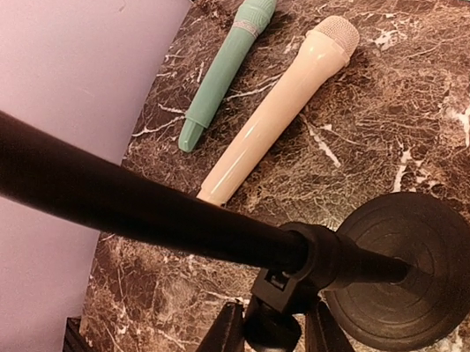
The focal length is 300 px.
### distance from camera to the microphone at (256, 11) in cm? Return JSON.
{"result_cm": 34.7}

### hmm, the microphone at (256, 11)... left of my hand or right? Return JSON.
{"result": "left"}

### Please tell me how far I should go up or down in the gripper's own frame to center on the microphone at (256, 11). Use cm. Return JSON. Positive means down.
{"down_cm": -10.8}

